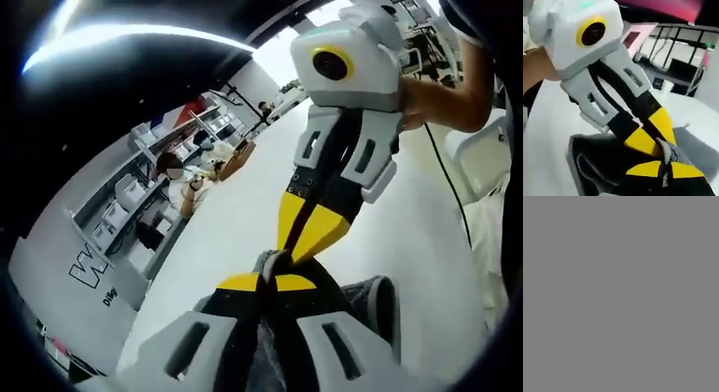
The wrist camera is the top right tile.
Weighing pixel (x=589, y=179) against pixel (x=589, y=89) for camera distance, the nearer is pixel (x=589, y=89).
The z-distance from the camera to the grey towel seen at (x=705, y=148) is 13.3in.
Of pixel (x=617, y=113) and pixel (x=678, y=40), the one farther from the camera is pixel (x=678, y=40).
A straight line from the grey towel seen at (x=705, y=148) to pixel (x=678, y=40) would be 188.3in long.
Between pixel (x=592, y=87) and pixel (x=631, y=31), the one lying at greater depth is pixel (x=631, y=31).
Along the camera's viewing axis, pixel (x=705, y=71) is 105.6in out.
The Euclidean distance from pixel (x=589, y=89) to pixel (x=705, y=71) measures 126.8in.
